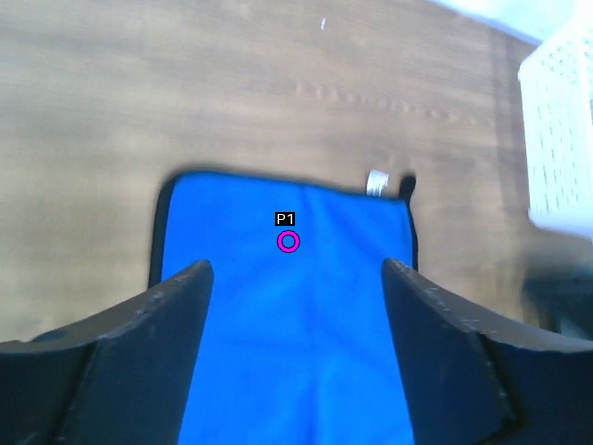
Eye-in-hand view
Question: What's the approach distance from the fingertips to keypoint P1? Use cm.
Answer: 12.2 cm

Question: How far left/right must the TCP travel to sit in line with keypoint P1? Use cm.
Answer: Left by 0.8 cm

